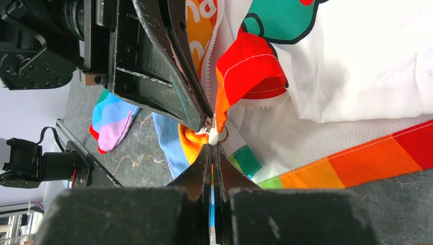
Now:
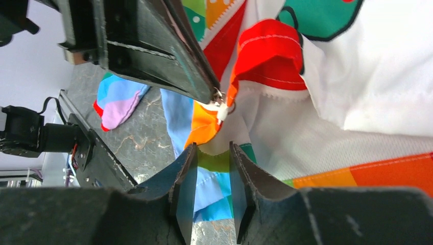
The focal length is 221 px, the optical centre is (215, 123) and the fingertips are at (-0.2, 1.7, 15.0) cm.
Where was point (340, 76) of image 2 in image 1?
[309, 75]
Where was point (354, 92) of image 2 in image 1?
[322, 86]
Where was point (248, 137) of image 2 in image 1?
[243, 140]
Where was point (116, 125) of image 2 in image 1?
[112, 146]
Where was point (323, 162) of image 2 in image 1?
[305, 156]
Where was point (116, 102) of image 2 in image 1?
[111, 124]
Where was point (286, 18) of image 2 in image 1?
[252, 24]
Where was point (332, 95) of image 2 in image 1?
[305, 94]
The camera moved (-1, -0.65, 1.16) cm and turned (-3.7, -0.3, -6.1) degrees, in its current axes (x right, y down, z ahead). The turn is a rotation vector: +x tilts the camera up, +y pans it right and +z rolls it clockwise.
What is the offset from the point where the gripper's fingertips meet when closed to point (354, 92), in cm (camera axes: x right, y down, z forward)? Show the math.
In image 1: (322, 86)
Lens distortion: small
Corrected for the turn = (322, 86) rotated by (3.7, 0.3, 6.1) degrees = (329, 83)
Parallax in x = 329 - 354 = -25 px
Pixels from centre = 329 - 215 = 114 px
Depth = (focal length × move right - pixels from centre × move ahead) / parallax = (221 × (-1) - 114 × 1.16) / (-25) = (-221 - 132.24) / (-25) = -353.24 / (-25) = 14.1 cm
Right of the camera = (x - centre x) × depth / focal length = (354 - 215) × 14.1 / 221 = 8.9 cm
Down from the camera = (y - centre y) × depth / focal length = (92 - 123) × 14.1 / 221 = -2.0 cm
Offset = (right, down, depth) - fingertips = (8.9, -2.0, 14.1) - (-0.2, 1.7, 15.0) = (9.1, -3.7, -0.9) cm
Between the fingers? no
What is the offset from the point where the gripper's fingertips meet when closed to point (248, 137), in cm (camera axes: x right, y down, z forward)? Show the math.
In image 1: (243, 140)
Lens distortion: small
Corrected for the turn = (243, 140) rotated by (3.7, 0.3, 6.1) degrees = (243, 129)
Parallax in y = 129 - 137 = -8 px, too small to triangulate
Depth ≈ 17.6 cm
Right of the camera = (x - centre x) × depth / focal length = (248 - 215) × 17.6 / 221 = 2.6 cm
Down from the camera = (y - centre y) × depth / focal length = (137 - 123) × 17.6 / 221 = 1.1 cm
Offset = (right, down, depth) - fingertips = (2.6, 1.1, 17.6) - (-0.2, 1.7, 15.0) = (2.8, -0.6, 2.6) cm
Between the fingers? no
